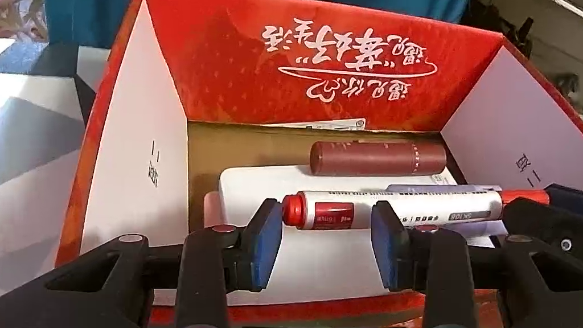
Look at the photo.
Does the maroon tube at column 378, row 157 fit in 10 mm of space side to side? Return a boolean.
false
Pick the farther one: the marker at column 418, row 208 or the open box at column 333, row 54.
That would be the open box.
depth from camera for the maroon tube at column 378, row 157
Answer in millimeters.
It's about 294 mm away.
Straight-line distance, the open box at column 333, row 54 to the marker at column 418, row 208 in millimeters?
They're about 186 mm apart.
